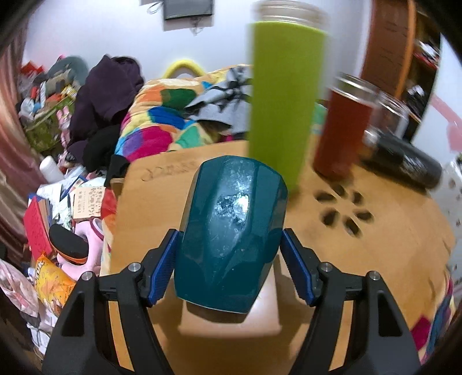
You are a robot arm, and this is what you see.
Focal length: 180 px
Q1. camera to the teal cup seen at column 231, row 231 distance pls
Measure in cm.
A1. 9cm

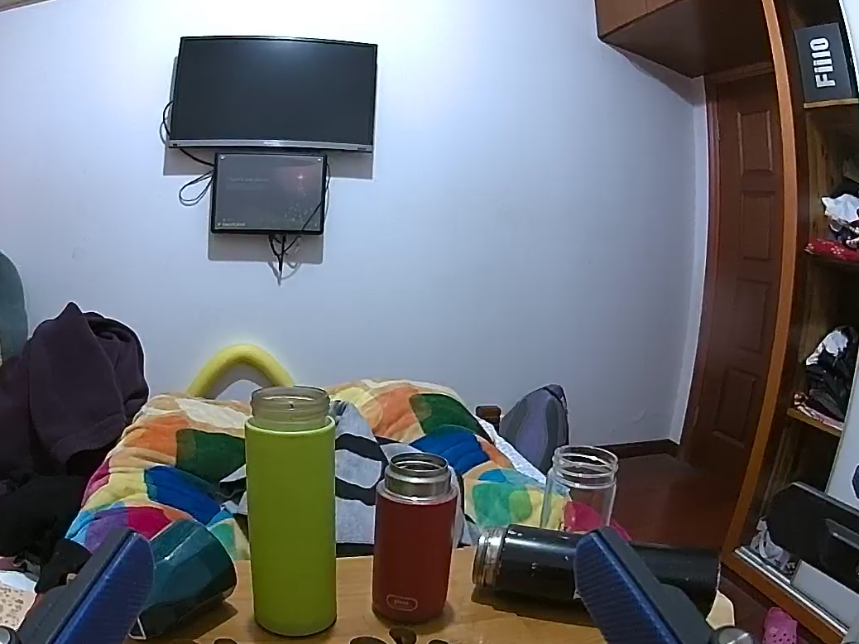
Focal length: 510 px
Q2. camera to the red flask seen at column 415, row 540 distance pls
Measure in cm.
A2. 35cm

